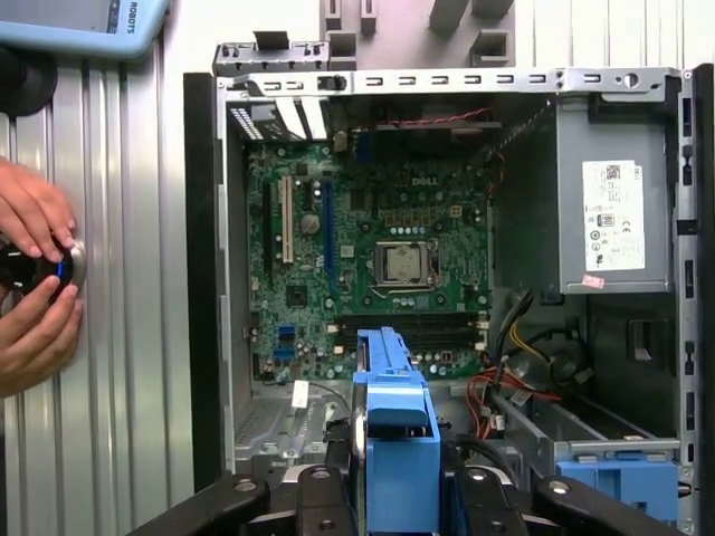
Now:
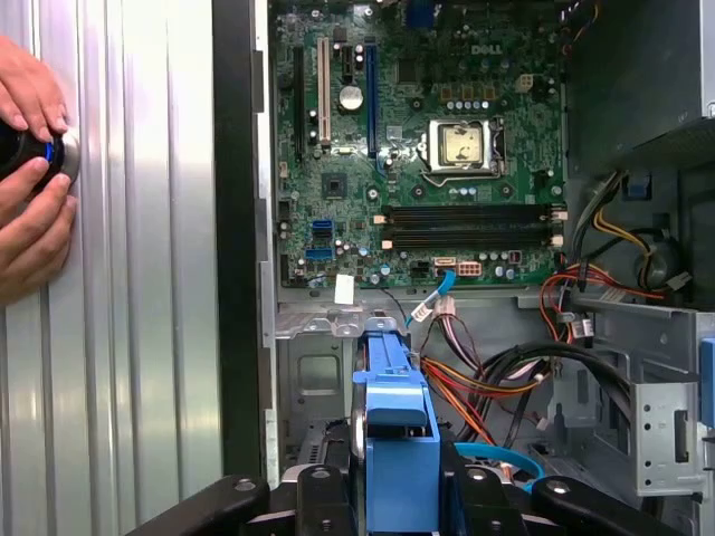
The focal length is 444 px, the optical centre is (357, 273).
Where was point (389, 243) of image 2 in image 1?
[341, 348]
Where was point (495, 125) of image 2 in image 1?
[431, 246]
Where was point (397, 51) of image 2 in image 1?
[349, 183]
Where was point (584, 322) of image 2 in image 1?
[497, 418]
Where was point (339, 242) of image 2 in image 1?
[300, 346]
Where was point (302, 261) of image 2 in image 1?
[270, 360]
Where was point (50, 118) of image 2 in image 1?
[61, 239]
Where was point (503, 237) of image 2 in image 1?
[437, 339]
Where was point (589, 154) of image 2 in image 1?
[506, 276]
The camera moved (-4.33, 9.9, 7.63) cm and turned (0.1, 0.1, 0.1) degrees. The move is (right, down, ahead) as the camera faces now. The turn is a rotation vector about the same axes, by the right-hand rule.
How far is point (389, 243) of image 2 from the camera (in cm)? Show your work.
In image 1: (341, 348)
Lens distortion: small
Corrected for the turn = (341, 348) rotated by (-0.1, -0.1, -0.1) degrees = (340, 349)
Disparity in y = 349 - 243 = 106 px
Pixels from centre = 349 - 273 = 76 px
Depth = (focal length * move down - pixels from centre * move ahead) / disparity = (444 * 9.9 - 76 * 7.63) / 106 = (4395.6 - 579.88) / 106 = 3815.72 / 106 = 36.0 cm
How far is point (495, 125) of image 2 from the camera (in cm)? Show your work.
In image 1: (431, 246)
Lens distortion: small
Corrected for the turn = (431, 246) rotated by (-0.1, -0.1, -0.1) degrees = (430, 247)
Disparity in y = 247 - 125 = 122 px
Pixels from centre = 247 - 273 = -26 px
Depth = (focal length * move down - pixels from centre * move ahead) / disparity = (444 * 9.9 - (-26) * 7.63) / 122 = (4395.6 - (-198.38)) / 122 = 4593.98 / 122 = 37.7 cm
